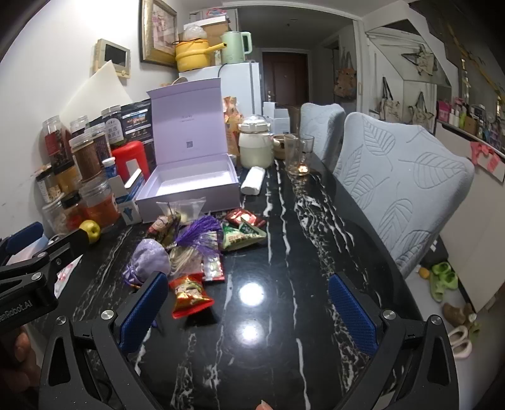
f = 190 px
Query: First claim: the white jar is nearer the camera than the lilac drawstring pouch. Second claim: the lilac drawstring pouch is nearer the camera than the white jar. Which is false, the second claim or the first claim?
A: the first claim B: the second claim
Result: A: the first claim
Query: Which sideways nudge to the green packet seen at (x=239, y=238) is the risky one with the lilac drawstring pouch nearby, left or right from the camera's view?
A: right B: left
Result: B: left
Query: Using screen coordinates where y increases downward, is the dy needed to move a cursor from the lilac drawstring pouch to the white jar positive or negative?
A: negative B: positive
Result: A: negative
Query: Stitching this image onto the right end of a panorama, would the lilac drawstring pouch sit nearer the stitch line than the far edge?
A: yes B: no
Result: A: yes
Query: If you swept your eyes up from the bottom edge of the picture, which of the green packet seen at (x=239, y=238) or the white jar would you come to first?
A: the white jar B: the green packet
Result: B: the green packet
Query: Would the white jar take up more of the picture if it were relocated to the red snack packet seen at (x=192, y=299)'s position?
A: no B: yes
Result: B: yes
